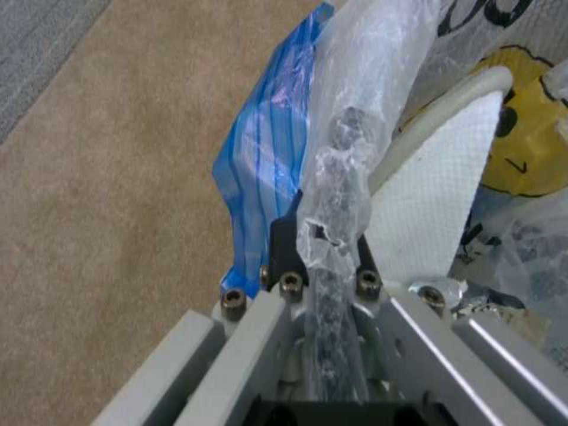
Depth of the spot at pixel x=48, y=329 from the viewer, in centimetres? Reply in plain English.
Answer:
Roughly 35.7 cm.
Depth of the spot at pixel x=107, y=376 from the viewer, in centimetres? Reply in plain English.
Answer:
Roughly 34.9 cm.
Depth of the spot at pixel x=503, y=276 from the viewer, in centimetres? Reply in plain English.
Answer:
Roughly 18.9 cm.
